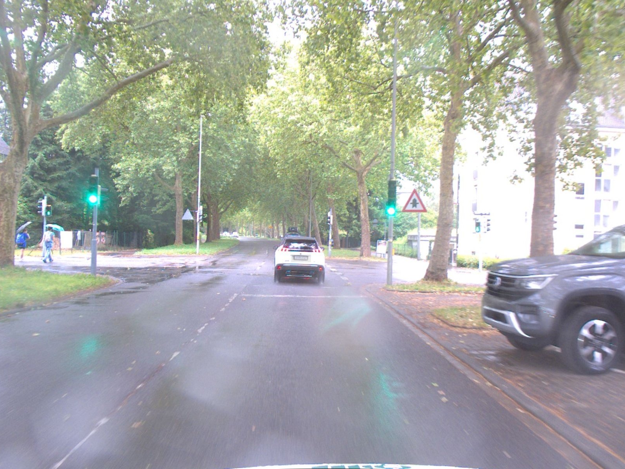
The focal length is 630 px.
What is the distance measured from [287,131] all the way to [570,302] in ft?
111

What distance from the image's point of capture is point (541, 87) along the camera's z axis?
1213 cm

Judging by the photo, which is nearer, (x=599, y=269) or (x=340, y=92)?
(x=599, y=269)

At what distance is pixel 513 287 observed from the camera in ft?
25.2

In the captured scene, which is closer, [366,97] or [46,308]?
[46,308]

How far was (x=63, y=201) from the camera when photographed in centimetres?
5451

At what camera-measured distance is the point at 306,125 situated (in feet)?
126

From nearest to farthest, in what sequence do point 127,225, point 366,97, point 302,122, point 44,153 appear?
point 366,97
point 302,122
point 44,153
point 127,225

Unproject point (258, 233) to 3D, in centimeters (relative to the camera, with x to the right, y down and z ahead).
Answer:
(-182, -2, 2114)

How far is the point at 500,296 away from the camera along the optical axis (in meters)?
8.11

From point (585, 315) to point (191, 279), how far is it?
650 inches

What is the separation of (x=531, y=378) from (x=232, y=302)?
29.5 feet

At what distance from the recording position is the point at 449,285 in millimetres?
19242

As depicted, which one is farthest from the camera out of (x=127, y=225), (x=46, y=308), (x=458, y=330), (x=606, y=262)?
(x=127, y=225)

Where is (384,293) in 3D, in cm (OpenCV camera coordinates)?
(202, 156, 1764)

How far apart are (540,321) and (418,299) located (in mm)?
8521

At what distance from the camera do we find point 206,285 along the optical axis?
753 inches

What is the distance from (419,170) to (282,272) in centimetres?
1877

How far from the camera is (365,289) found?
19695mm

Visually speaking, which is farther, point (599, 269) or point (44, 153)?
point (44, 153)

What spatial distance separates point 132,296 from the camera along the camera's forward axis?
1570 centimetres

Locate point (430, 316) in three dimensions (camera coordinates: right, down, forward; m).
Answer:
(2.30, 1.52, 12.27)

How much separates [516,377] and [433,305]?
7353 millimetres
